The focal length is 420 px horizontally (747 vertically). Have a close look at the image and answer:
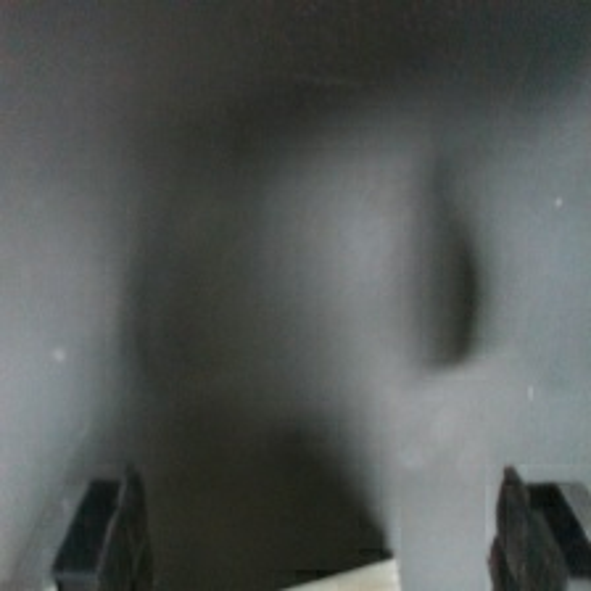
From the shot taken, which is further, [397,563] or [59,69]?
[397,563]

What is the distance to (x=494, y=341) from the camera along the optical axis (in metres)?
0.093

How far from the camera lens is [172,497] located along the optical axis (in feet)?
0.321

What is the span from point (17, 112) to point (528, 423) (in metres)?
0.114

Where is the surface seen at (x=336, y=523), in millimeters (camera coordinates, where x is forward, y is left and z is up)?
(105, -9, -33)

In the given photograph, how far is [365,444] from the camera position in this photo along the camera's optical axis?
99 mm

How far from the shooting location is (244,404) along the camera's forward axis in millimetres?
92

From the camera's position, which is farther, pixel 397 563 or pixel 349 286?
pixel 397 563

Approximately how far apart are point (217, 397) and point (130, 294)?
2.2 centimetres

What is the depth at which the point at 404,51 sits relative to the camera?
73mm

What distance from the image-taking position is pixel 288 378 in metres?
0.091

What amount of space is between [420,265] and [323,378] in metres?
0.025

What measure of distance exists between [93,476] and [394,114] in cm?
7.8

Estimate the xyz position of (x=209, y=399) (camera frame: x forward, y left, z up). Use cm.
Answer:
(9.1, 2.0, -1.3)

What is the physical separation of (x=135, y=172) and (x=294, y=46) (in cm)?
3.1

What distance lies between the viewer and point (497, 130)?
0.079 metres

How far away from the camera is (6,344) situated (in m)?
0.082

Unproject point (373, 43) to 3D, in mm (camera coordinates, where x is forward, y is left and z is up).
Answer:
(72, -13, 24)

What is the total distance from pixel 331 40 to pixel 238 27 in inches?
0.62

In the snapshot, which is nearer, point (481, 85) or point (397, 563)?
point (481, 85)

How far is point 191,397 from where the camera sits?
0.296ft
